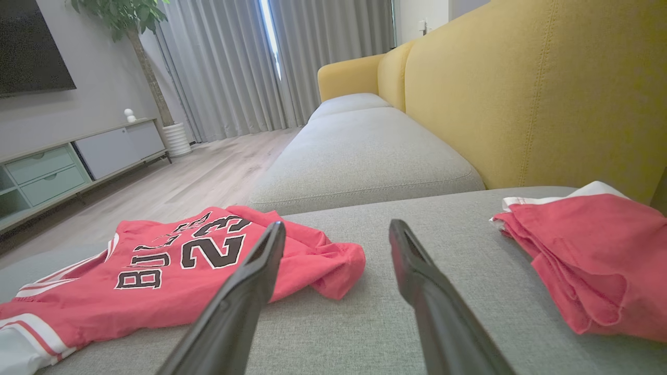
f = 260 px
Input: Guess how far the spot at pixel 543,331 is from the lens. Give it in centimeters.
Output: about 17.9 cm
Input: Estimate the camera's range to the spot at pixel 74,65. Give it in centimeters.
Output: about 213.2 cm
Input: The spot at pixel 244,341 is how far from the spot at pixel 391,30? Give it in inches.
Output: about 145.9 in
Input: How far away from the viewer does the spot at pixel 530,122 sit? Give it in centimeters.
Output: about 45.2 cm
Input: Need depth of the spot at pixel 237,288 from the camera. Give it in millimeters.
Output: about 72 mm
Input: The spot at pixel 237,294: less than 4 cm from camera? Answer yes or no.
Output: no
